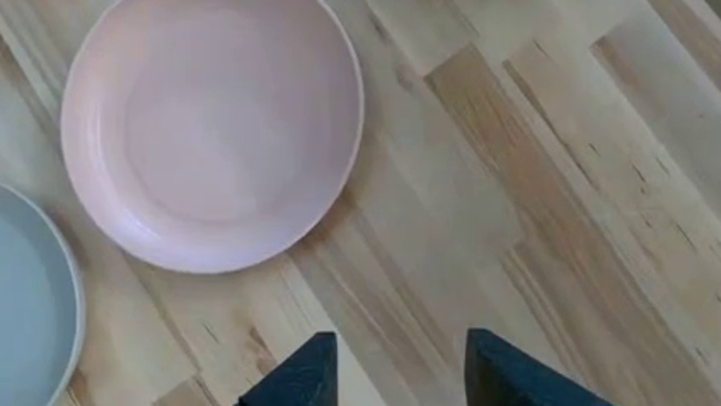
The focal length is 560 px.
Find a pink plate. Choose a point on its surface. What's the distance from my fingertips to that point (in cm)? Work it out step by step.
Where the fingertips would meet: at (404, 354), depth: about 10.9 cm
Pink plate: at (213, 111), depth: about 36.8 cm
Forward = object depth - fingertip depth = 36.8 - 10.9 = 25.9 cm
Right of the fingertips: about -10.1 cm
Down from the fingertips: about -11.7 cm
Total distance = sqrt(forward^2 + right^2 + down^2) = sqrt(25.9^2 + (-10.1)^2 + (-11.7)^2) = 30.2 cm
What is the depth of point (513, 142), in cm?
33.9
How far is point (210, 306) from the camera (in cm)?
36.2
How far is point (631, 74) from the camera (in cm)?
33.1
